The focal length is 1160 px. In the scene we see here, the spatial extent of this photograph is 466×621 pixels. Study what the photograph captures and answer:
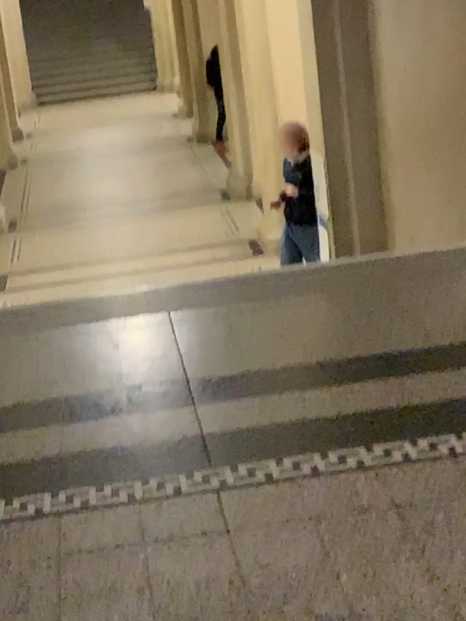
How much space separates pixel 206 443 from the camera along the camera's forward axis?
3.17m

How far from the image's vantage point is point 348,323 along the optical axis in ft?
13.0

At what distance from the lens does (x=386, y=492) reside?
9.43ft

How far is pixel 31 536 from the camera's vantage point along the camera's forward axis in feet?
9.31

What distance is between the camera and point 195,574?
8.60 ft

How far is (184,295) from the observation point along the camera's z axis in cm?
428
